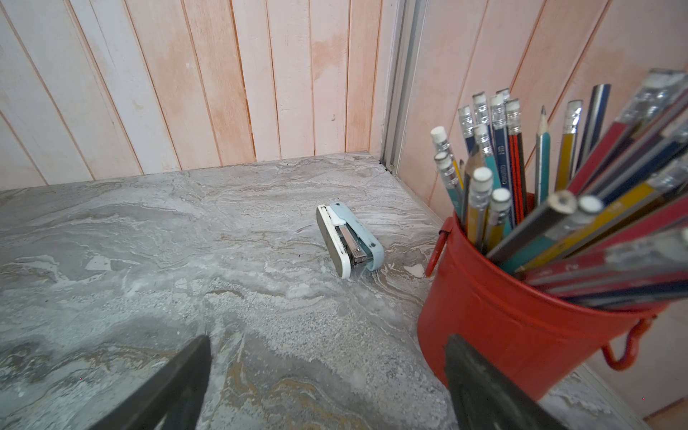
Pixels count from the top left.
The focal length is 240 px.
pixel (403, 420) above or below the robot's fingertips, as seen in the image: Below.
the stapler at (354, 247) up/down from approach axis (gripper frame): 6 centimetres down.
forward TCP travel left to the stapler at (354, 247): 16 centimetres.
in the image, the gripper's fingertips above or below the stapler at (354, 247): Below.
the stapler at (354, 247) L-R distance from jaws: 3 centimetres to the right.
